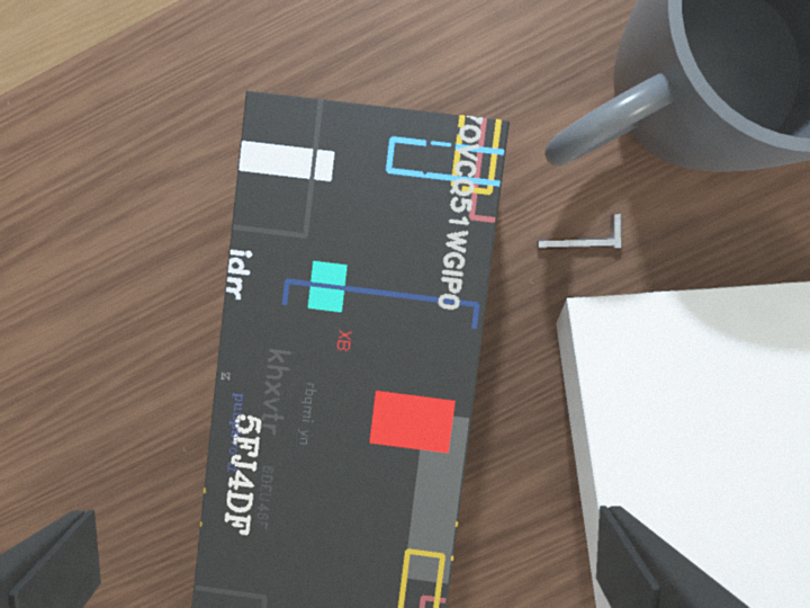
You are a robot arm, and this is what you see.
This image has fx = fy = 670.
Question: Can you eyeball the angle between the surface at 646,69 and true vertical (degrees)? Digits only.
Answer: 2

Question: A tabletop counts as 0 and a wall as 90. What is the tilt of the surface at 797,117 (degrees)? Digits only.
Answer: 81

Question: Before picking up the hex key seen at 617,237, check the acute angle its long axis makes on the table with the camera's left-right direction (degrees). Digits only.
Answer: 1

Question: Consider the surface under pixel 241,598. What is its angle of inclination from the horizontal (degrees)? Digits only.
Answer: 0

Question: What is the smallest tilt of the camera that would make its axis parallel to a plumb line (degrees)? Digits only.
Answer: 4

